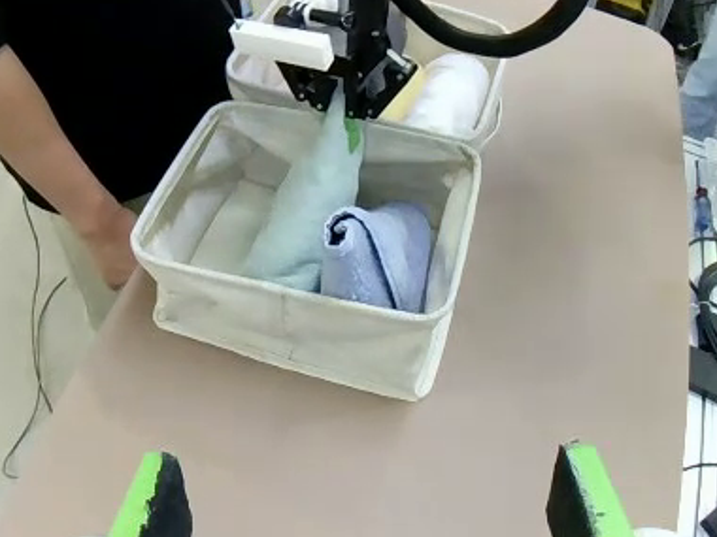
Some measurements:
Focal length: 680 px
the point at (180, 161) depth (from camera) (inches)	24.9
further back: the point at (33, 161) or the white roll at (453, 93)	white roll at (453, 93)
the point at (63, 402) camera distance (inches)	23.4
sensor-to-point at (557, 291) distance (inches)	28.6
